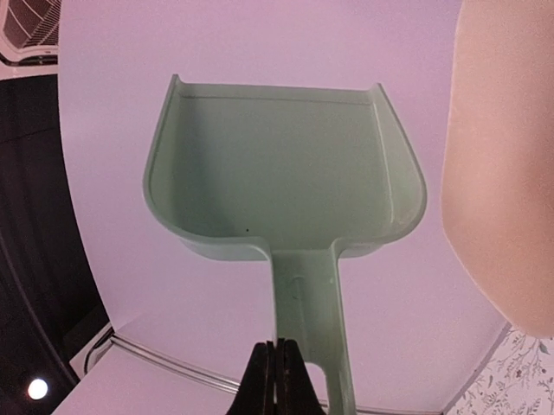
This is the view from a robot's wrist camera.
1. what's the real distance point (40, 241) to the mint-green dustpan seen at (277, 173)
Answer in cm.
roughly 231.8 centimetres
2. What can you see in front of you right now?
I see a pale green dustpan against a smooth pinkish-lavender surface, with a smooth peach-coloured object to the right and part of a floral pattern in the lower right corner.
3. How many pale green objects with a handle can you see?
Just one.
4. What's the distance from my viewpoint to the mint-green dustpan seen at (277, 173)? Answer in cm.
roughly 16.2 centimetres
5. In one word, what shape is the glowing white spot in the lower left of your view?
Round
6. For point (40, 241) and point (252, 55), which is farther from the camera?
point (40, 241)
